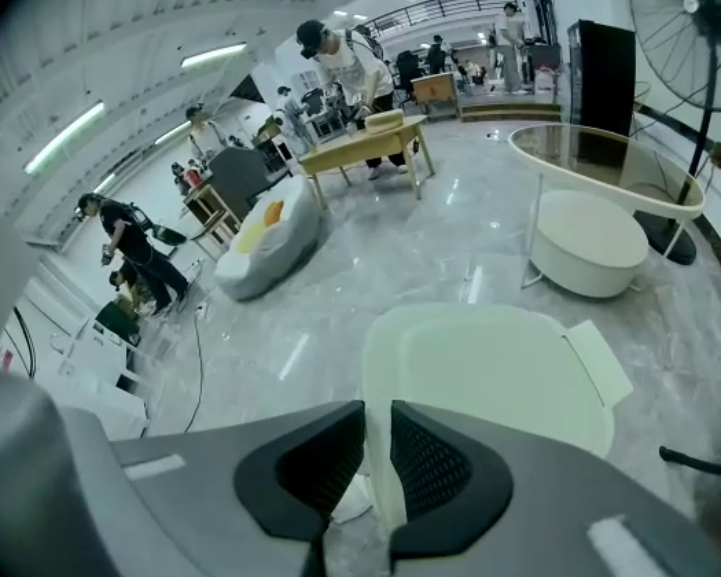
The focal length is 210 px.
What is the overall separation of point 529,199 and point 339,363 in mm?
1276

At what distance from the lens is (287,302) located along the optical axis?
1.093 m

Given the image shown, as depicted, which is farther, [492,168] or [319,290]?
[492,168]

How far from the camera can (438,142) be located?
2030 millimetres

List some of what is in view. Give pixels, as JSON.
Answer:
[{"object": "lid", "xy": [490, 363]}]

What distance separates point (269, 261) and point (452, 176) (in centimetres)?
136.5

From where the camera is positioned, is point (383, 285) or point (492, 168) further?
point (492, 168)

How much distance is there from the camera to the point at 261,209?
147.8 centimetres

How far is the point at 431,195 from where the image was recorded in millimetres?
1244

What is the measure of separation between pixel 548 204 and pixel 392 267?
68.8 cm

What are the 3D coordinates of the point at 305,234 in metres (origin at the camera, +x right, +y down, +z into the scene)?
(-0.323, -0.318, 1.183)

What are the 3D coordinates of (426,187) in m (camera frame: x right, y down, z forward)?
(0.457, -0.725, 1.344)

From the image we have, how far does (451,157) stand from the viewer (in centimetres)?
159.1

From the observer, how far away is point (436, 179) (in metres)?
1.385

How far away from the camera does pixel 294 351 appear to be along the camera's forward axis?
0.850m

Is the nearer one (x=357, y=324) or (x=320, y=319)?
(x=357, y=324)

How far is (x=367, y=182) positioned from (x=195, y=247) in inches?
120.58

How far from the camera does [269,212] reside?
4.061 ft
